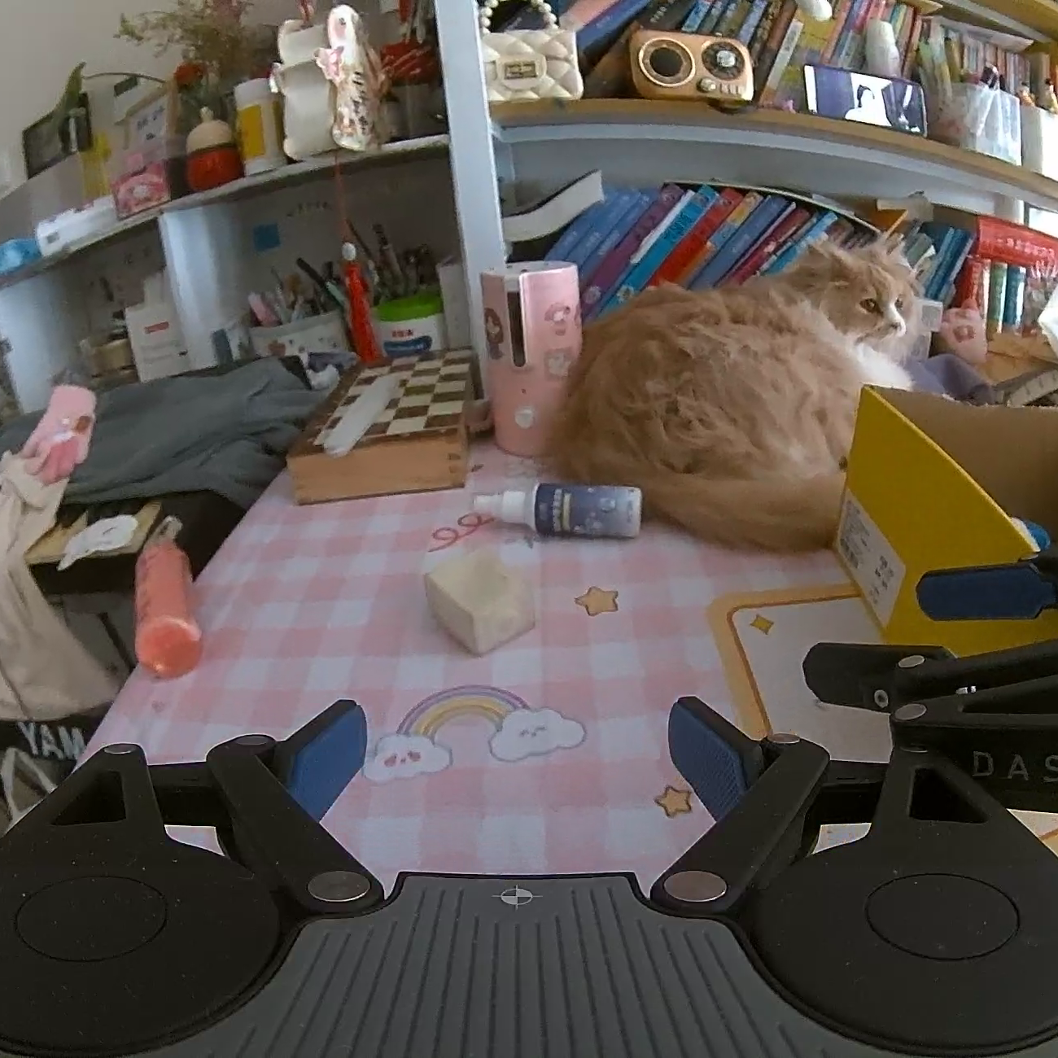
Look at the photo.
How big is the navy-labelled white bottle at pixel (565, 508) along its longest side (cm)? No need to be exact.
12
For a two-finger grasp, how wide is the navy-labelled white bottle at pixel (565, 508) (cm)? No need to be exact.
4
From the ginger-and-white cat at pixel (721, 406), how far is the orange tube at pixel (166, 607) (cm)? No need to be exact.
38
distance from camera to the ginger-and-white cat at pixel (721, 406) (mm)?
397
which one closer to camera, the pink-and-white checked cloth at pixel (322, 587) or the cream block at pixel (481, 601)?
cream block
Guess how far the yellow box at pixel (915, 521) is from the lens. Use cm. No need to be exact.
26
